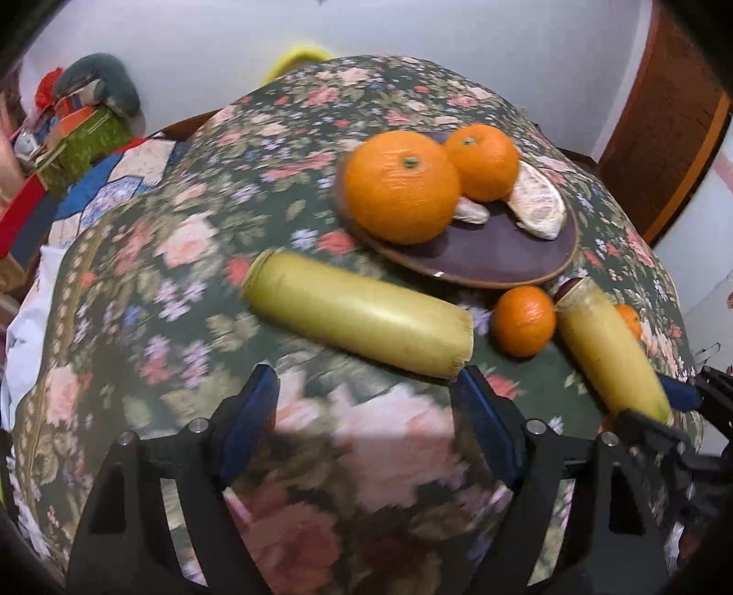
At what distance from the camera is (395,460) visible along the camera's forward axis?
0.104 meters

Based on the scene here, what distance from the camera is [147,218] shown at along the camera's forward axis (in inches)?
7.20

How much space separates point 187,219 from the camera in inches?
6.73

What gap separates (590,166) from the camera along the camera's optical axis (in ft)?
5.102

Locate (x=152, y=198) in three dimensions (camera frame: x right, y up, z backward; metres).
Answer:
(-0.212, 0.095, -0.207)

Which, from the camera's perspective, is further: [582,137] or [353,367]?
[582,137]

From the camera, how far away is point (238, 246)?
16.5cm

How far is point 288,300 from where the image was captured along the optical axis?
4.88 inches

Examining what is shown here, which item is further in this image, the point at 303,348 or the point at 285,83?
the point at 285,83

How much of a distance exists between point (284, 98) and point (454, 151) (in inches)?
15.69

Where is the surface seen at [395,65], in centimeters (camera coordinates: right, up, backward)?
(5.7, 46.6, -42.9)

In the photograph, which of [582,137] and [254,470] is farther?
[582,137]

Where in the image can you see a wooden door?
(664, 137)

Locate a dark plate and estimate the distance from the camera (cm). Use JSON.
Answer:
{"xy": [495, 261], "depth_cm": 16.8}

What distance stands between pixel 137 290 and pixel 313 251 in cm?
11.7

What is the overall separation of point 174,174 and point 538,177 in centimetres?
49.6

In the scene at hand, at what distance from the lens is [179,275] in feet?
0.477

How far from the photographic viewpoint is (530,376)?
12.8 cm

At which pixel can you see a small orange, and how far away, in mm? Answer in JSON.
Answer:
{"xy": [522, 320], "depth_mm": 121}

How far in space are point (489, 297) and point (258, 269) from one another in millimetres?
131
